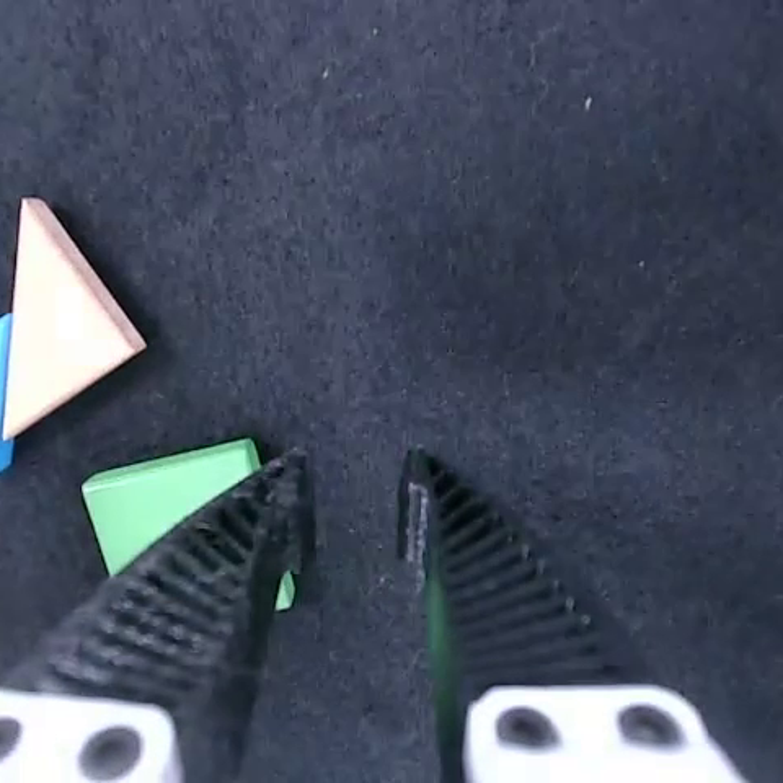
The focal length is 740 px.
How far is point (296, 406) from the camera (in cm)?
15.3
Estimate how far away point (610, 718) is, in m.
0.076
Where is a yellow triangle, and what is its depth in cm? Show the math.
Position in the image: (72, 333)
Opposite edges: (11, 318), (133, 327)
Apparent size = sqrt((133 - 11)**2 + (327 - 318)**2) = 122 px
Physical size ~ 2.3 cm
Depth = focal length * physical size / apparent size = 740 * 2.3 / 122 = 14.0 cm
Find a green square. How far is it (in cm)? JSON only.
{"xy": [137, 501], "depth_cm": 15.0}
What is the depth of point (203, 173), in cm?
14.3
